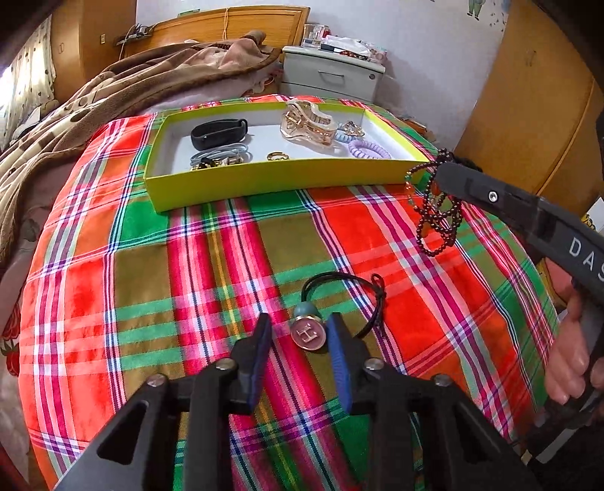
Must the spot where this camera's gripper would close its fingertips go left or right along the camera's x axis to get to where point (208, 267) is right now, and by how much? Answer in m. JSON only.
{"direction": "left", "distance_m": 0.057}

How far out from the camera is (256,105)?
24.5 cm

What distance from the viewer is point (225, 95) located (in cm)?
52.3

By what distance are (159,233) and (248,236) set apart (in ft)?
0.227

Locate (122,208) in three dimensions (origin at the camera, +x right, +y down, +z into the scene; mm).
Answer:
(-155, -45, 158)

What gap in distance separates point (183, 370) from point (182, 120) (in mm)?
272

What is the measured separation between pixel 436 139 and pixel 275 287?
4.629 ft

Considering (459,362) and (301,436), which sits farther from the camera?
(459,362)

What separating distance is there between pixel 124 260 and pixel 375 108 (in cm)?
50.2

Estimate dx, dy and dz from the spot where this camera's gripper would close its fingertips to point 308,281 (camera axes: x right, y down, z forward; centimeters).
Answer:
(0.6, -2.1, 1.5)

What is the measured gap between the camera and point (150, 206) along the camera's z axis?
0.165m

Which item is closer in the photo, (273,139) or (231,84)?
(273,139)

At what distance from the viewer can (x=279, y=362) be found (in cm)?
11.6

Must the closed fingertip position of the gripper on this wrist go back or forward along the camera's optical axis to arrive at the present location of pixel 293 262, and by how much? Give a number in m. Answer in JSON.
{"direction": "forward", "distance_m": 0.022}

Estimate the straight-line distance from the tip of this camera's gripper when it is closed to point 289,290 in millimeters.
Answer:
20

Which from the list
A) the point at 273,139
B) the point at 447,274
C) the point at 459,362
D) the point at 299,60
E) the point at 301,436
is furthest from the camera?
the point at 299,60

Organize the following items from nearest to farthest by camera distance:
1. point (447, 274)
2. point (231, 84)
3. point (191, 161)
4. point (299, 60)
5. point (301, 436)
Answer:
point (301, 436) < point (447, 274) < point (191, 161) < point (231, 84) < point (299, 60)

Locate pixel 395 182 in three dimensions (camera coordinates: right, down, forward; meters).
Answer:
(0.103, -0.083, 0.223)

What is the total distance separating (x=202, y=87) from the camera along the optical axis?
1.471 ft

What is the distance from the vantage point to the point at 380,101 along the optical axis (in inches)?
35.55

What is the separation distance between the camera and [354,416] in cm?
10.2

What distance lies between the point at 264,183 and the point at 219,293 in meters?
0.094

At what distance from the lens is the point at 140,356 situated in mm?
102

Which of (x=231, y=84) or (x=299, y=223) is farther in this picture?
(x=231, y=84)

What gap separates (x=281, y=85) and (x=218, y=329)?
0.994 metres

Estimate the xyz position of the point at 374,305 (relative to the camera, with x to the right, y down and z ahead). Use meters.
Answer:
(0.049, 0.030, 0.142)

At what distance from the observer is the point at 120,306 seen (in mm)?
113
